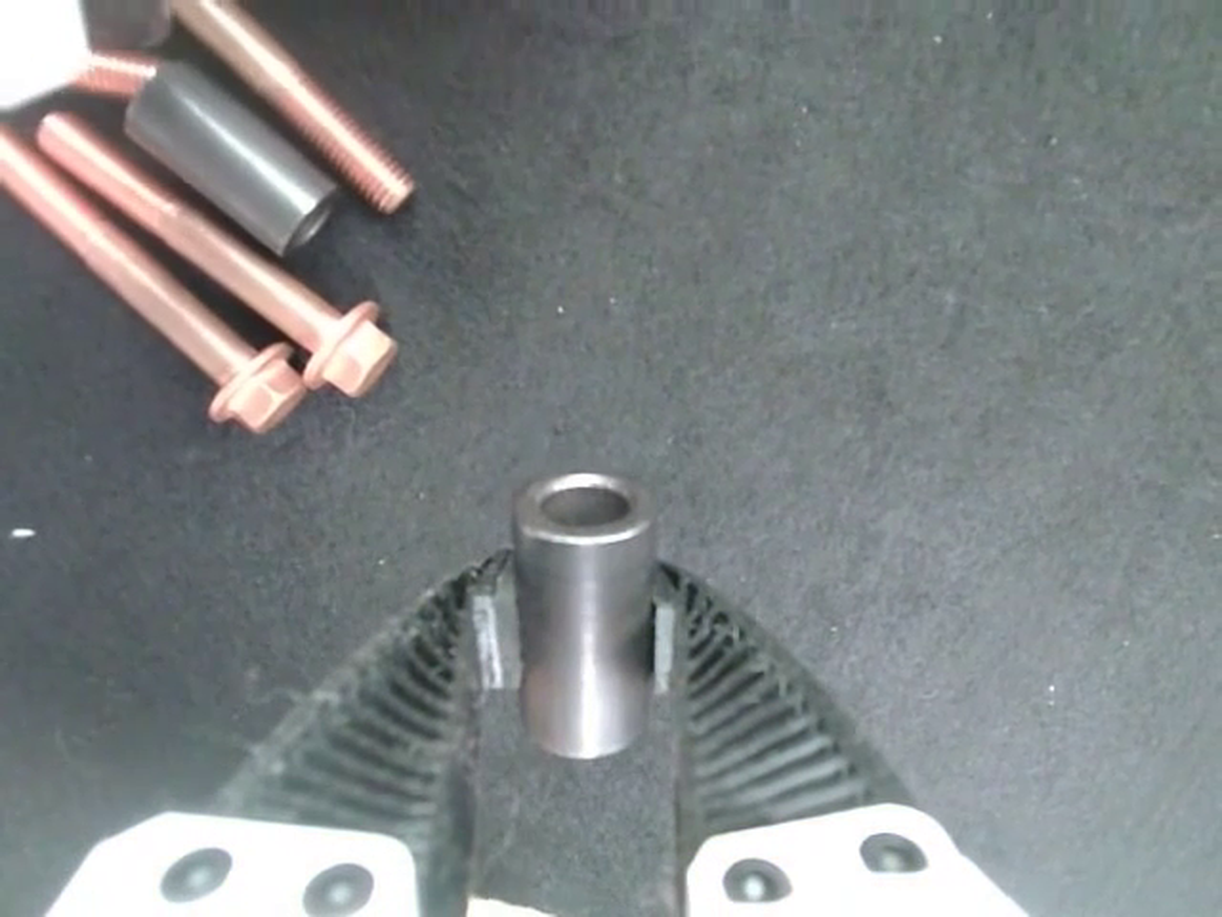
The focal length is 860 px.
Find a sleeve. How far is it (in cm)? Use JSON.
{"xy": [585, 574], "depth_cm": 11.2}
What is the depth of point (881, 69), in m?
0.175
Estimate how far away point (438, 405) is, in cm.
19.0
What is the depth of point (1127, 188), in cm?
18.1
